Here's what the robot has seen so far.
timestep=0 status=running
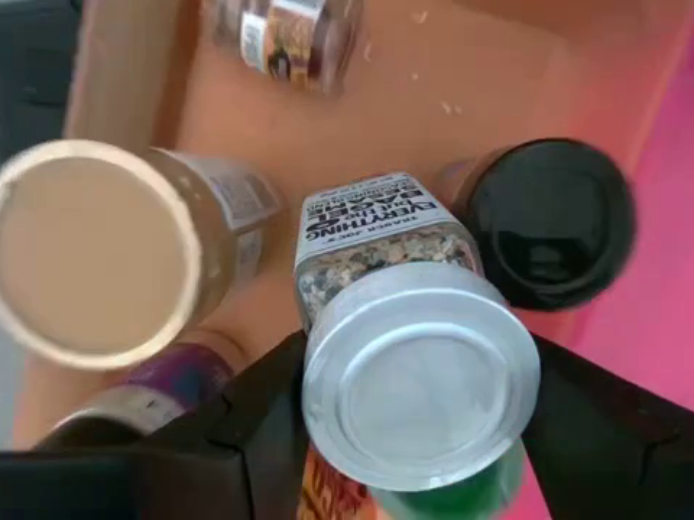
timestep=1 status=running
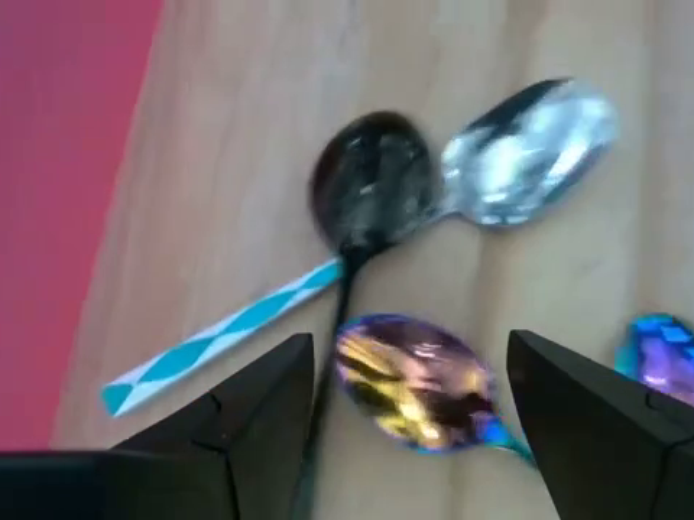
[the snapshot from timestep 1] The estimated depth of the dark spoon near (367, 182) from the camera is 5.8 in.
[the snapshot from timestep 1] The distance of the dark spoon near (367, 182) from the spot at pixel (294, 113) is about 1.7 in.
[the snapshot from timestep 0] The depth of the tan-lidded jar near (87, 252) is 4.5 in.
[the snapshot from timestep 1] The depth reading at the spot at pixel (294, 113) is 6.6 in.
